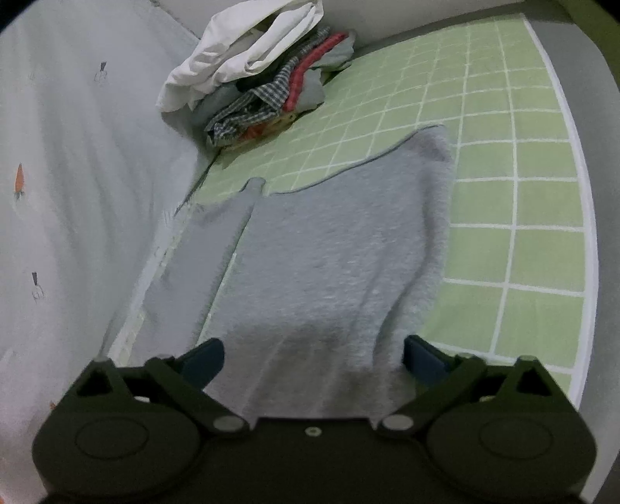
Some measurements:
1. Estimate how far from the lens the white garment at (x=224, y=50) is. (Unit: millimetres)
295 mm
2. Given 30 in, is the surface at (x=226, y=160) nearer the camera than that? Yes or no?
yes
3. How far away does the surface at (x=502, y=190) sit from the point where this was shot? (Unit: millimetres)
148 mm
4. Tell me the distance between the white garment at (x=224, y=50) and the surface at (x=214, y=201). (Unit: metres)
0.255 m
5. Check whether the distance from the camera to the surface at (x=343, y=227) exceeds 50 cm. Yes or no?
no
